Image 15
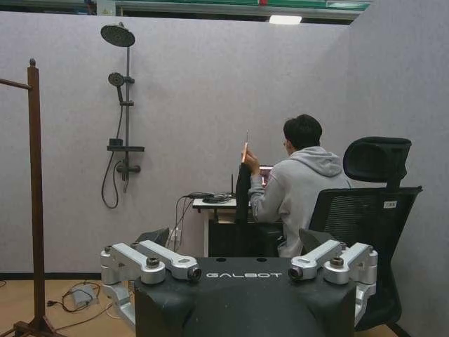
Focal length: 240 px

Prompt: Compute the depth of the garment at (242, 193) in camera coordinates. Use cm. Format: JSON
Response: {"result_cm": 121}

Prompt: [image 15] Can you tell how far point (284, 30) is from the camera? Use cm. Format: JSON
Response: {"result_cm": 200}

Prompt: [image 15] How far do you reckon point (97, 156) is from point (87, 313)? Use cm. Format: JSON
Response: {"result_cm": 109}

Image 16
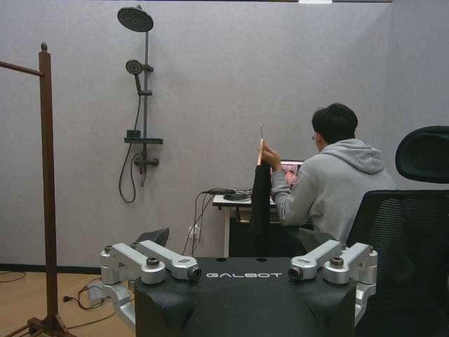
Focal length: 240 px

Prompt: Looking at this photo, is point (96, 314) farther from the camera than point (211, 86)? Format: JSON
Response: {"result": false}

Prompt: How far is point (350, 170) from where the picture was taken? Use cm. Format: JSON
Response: {"result_cm": 89}

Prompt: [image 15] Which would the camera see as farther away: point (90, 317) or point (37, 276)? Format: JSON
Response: {"result": "point (90, 317)"}

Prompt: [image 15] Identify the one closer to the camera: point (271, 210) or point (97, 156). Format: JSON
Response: {"result": "point (271, 210)"}

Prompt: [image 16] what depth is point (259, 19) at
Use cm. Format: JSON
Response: {"result_cm": 180}

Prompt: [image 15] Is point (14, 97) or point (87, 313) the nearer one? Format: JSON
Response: {"result": "point (87, 313)"}

